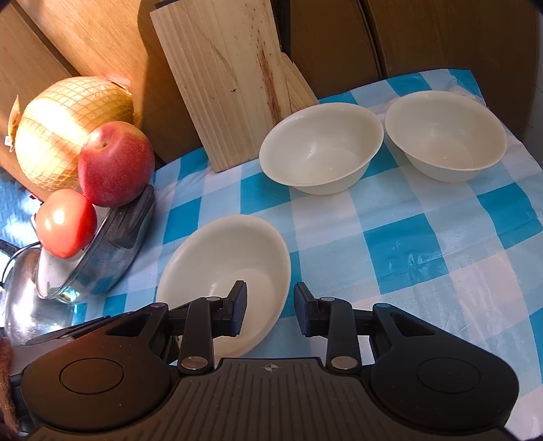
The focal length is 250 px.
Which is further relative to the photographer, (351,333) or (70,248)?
(70,248)

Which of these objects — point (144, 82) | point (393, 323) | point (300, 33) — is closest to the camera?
point (393, 323)

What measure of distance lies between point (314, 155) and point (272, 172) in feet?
0.20

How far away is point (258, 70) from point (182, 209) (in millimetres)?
190

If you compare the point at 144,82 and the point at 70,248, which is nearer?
the point at 70,248

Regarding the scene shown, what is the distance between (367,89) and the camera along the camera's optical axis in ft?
0.94

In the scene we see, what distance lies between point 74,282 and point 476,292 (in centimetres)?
37.4

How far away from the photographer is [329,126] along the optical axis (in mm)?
235

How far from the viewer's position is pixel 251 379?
51mm

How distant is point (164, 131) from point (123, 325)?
0.34m

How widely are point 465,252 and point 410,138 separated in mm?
115

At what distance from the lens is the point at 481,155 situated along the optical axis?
6.37 inches

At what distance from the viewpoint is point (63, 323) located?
0.31 meters

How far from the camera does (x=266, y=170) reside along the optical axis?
215 millimetres

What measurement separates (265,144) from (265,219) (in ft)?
0.24

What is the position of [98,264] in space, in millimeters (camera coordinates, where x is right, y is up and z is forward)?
(-190, -39, 231)

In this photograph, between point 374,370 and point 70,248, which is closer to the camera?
point 374,370

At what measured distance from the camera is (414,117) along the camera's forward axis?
197 millimetres

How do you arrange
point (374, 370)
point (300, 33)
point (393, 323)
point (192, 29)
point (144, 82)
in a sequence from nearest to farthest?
point (374, 370)
point (393, 323)
point (192, 29)
point (300, 33)
point (144, 82)

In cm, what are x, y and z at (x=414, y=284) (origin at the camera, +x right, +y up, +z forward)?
(10.1, -3.9, 15.5)

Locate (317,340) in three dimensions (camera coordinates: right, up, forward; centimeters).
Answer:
(3.3, -7.8, 16.4)

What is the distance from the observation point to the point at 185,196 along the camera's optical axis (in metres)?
0.32

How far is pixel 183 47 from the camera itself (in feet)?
0.60
